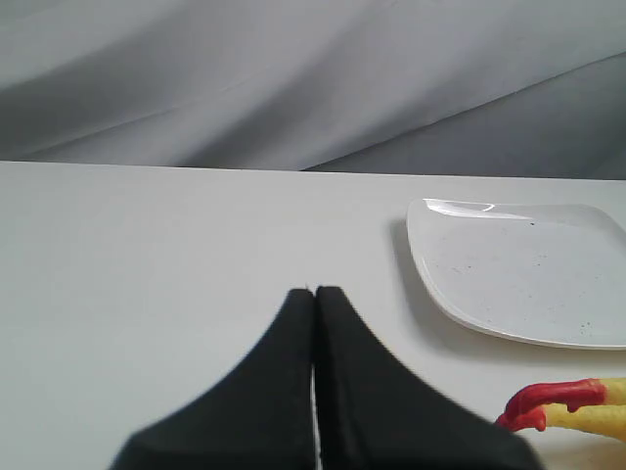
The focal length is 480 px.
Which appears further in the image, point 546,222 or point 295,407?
point 546,222

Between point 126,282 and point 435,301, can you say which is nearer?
point 435,301

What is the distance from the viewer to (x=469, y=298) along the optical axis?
0.418 metres

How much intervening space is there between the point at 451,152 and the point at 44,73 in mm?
713

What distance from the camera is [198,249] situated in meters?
0.488

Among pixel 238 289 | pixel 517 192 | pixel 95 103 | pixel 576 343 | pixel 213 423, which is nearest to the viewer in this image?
pixel 213 423

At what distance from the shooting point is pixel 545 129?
32.83 inches

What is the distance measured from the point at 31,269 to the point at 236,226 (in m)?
0.197

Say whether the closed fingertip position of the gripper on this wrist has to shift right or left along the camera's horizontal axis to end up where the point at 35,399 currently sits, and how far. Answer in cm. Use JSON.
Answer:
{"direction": "left", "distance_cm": 18.5}

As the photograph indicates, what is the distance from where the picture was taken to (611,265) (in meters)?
0.463

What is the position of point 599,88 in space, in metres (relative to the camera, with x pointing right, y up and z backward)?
(0.469, 0.203, -0.793)

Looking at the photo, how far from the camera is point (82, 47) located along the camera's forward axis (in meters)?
0.796

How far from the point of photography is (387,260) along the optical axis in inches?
18.61

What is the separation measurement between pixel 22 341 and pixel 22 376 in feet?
0.130

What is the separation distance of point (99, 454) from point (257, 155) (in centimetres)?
64.9

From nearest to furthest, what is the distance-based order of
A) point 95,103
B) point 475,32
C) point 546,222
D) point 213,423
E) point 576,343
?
1. point 213,423
2. point 576,343
3. point 546,222
4. point 475,32
5. point 95,103

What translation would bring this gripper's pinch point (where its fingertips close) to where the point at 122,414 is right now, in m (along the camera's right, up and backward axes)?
(-0.124, -0.098, -0.195)

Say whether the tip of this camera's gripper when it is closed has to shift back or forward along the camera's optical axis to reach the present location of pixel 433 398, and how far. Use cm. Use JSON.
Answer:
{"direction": "back", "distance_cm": 5.0}

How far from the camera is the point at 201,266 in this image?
0.460 metres

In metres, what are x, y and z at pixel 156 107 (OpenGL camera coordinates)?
(-0.270, 0.185, -0.845)

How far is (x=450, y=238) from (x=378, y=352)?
43.7 centimetres

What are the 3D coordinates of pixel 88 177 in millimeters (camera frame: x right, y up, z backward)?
(-294, 47, -641)

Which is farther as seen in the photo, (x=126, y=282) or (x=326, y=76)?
(x=326, y=76)

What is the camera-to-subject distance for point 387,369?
0.257ft

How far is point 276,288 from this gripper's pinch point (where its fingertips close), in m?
0.317

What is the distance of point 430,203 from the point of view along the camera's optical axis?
53.7cm

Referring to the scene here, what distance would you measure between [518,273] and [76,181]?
53.8cm
